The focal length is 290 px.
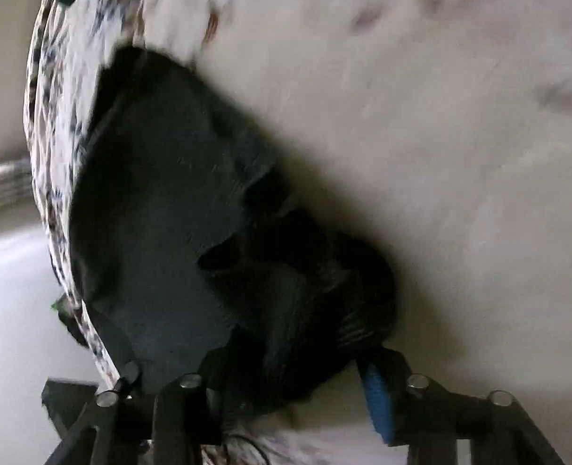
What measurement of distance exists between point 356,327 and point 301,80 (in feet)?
0.30

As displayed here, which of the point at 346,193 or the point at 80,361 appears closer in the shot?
the point at 346,193

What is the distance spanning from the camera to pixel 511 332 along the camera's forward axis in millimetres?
72

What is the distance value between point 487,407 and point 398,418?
0.03 m

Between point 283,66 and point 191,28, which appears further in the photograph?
point 191,28

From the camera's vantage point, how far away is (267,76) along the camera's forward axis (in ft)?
0.36

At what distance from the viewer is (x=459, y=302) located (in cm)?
8.3

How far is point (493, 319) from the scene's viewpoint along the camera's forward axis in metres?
0.08

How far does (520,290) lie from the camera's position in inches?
2.73

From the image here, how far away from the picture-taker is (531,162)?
0.198ft

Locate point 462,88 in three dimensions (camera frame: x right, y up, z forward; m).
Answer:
(0.052, 0.044, 0.068)

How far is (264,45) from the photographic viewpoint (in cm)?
10.8

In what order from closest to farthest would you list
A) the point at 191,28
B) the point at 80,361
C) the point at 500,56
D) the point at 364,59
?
the point at 500,56, the point at 364,59, the point at 191,28, the point at 80,361

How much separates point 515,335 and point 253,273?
9.4 centimetres

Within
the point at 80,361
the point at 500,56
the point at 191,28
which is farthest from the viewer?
the point at 80,361

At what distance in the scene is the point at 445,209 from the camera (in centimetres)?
8.1

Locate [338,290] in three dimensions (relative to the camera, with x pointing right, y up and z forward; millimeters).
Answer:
(16, -18, 88)

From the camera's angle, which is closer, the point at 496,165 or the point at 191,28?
the point at 496,165

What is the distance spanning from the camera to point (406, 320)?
0.10 meters

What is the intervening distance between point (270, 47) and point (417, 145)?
0.07m

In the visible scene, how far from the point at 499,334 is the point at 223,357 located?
0.10 meters

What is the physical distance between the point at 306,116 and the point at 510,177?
74 millimetres

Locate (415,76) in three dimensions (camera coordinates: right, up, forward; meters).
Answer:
(0.040, 0.050, 0.077)
